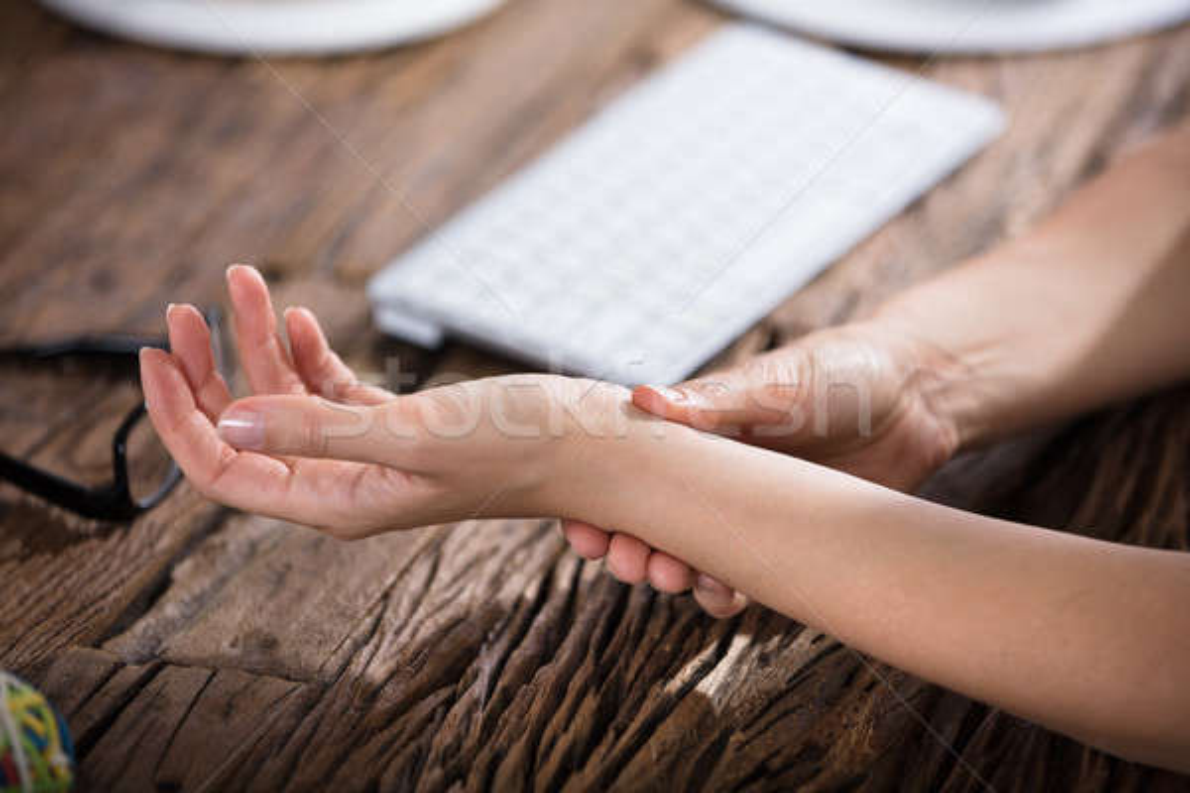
Where along the depth axis is the white keyboard at [685, 209], counting from the camera? A rough figure will do.
68 centimeters

Looking at this photo, would you say the point at [490, 635] is nearer to the camera than the point at [810, 74]?
Yes

In this picture, how far from the camera is the point at [516, 680]? A rough figure will do.
51 centimeters

distance camera the point at [346, 129]
A rough figure will do.
76 centimeters

